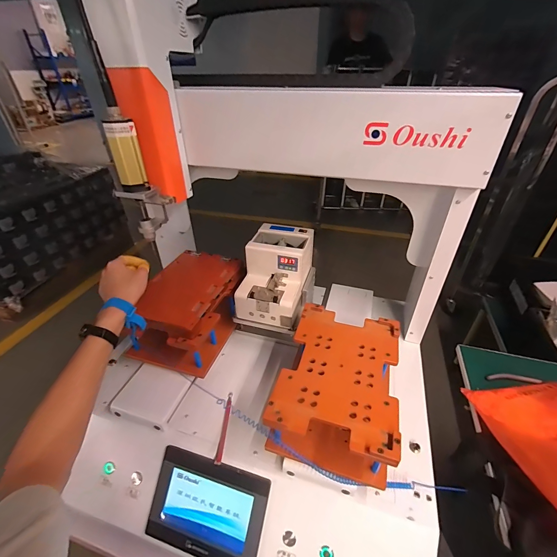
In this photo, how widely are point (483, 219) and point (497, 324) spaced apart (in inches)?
21.74

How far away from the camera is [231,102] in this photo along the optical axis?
549 millimetres

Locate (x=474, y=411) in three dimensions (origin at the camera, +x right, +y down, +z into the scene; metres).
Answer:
(0.370, 0.250, 0.555)

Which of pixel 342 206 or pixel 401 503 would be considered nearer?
pixel 401 503

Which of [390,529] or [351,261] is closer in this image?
[390,529]

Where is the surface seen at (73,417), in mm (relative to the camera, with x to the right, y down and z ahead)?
(-269, 181, 386)

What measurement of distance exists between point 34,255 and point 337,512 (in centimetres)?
205.3

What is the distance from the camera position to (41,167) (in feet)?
6.77

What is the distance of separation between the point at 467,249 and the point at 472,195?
1165 mm

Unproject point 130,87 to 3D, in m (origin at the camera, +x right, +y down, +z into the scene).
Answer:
(-0.240, -0.310, 0.477)

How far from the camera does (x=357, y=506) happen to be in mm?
458

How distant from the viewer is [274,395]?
1.529ft

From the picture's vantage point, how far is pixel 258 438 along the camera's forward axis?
54.4 cm

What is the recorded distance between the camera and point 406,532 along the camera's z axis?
0.43 meters

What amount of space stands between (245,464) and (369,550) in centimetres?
22.4

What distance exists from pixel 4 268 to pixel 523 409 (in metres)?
2.23

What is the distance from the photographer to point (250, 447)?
531mm

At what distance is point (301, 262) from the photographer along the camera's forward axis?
630 millimetres

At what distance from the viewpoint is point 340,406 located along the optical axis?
455mm

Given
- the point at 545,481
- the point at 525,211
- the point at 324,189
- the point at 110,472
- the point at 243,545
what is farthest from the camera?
the point at 324,189

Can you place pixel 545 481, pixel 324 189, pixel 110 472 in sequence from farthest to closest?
pixel 324 189 → pixel 110 472 → pixel 545 481

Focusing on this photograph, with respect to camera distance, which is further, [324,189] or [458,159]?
[324,189]

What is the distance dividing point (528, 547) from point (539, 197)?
1.53 m
